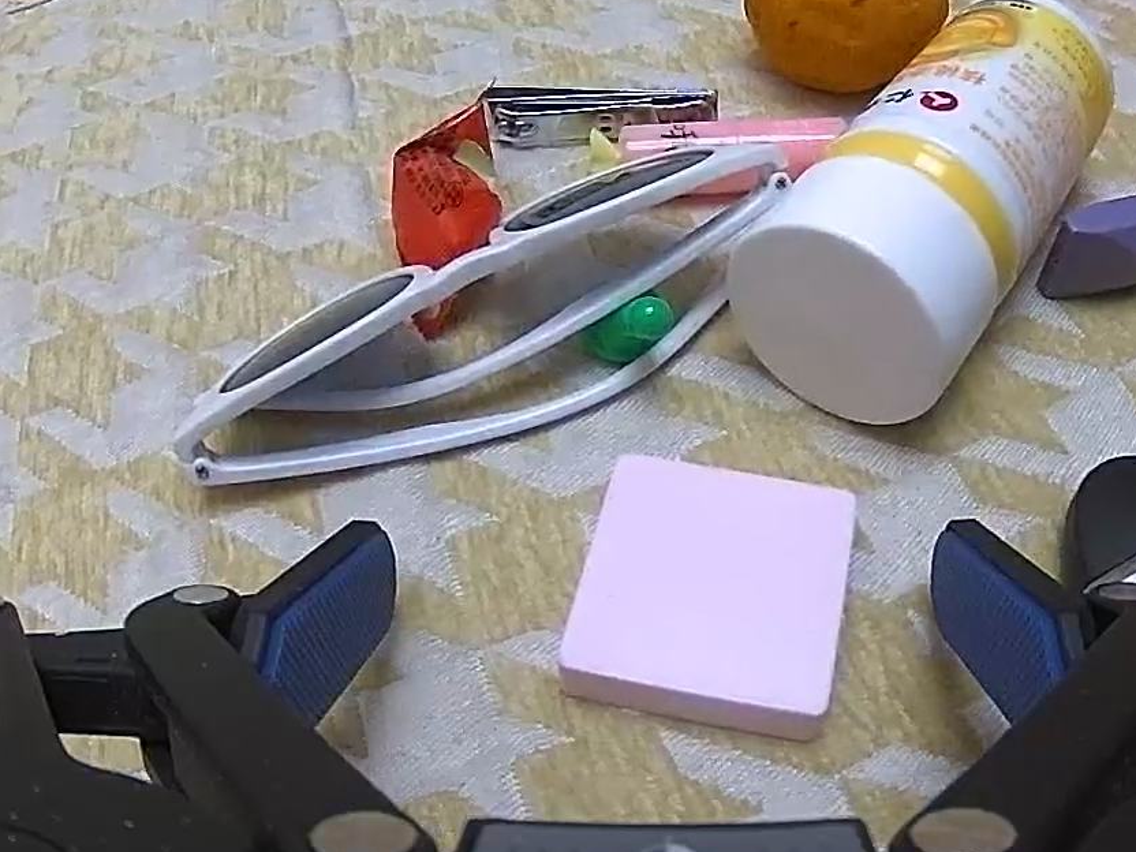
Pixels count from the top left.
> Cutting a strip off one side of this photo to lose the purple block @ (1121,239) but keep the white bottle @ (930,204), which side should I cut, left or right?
right
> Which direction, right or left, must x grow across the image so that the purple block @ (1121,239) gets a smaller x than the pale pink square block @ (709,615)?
left
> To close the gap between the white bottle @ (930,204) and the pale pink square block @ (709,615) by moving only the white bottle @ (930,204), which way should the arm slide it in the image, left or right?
left
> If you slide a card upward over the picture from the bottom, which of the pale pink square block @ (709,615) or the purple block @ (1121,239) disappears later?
the purple block
